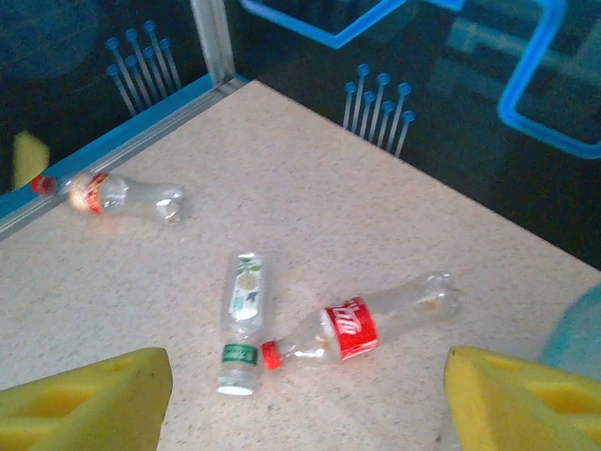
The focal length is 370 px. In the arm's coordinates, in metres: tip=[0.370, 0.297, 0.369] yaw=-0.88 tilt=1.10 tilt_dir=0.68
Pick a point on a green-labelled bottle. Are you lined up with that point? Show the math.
Green-labelled bottle: pixel (243, 319)
Where the gripper would land, going straight down: below the image
Offset right in the image ~ -0.067 m
Offset up in the image ~ 0.136 m
Image right, in the arm's axes = (cos(yaw), sin(yaw)) = (cos(-0.88), sin(-0.88)) = (0.637, -0.771)
Image up, in the arm's axes = (-sin(yaw), cos(yaw)) = (0.771, 0.637)
Move = offset right * image right + offset up * image up = -0.067 * (0.637, -0.771) + 0.136 * (0.771, 0.637) = (0.062, 0.138) m
New position = tip + move = (0.370, 0.297) + (0.062, 0.138) = (0.432, 0.435) m
Length of the move = sqrt(0.062**2 + 0.138**2) = 0.151 m
Lined up (within 0.02 m)? 0.151 >= 0.02, so no
